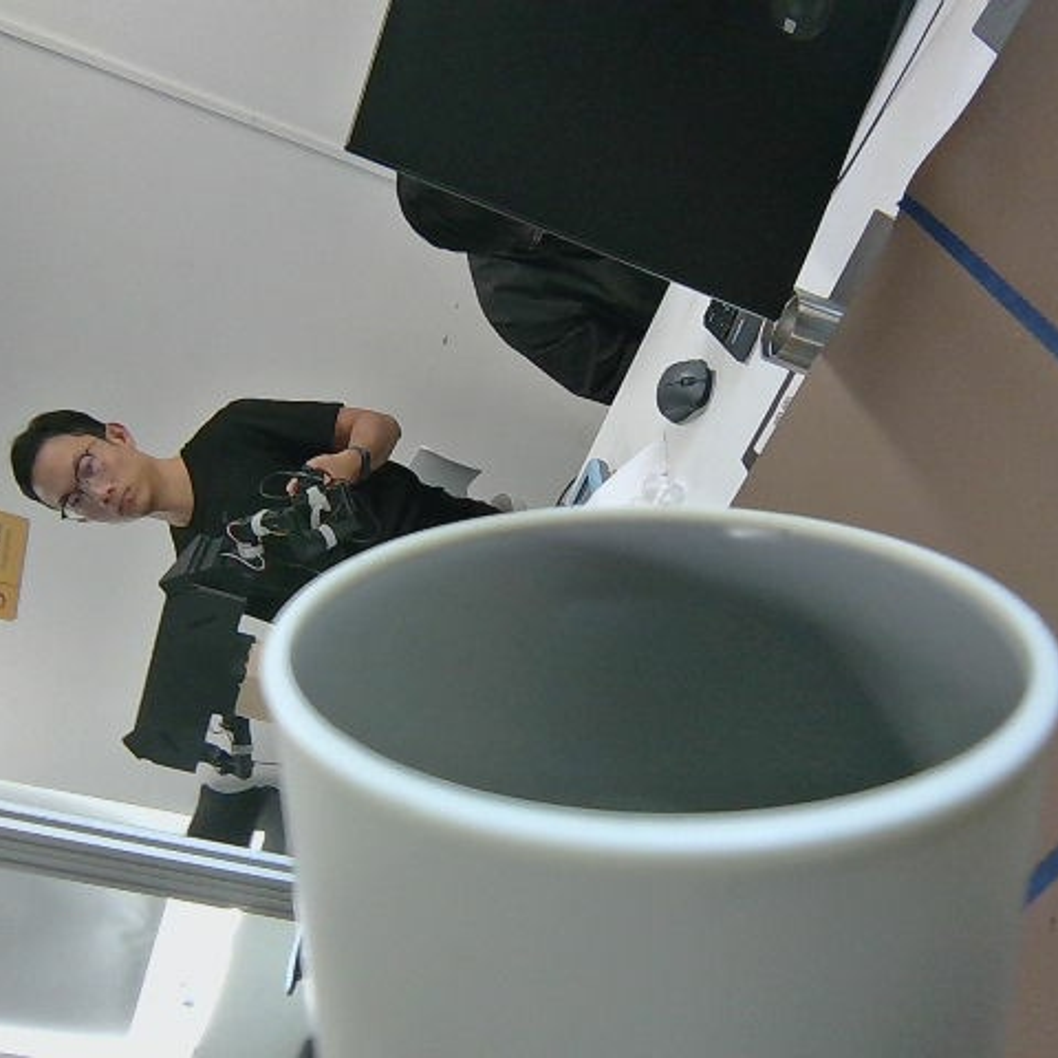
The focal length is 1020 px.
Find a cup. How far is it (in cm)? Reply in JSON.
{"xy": [651, 783], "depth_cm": 15.0}
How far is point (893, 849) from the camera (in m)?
0.085
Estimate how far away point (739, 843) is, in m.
0.081
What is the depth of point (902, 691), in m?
0.133
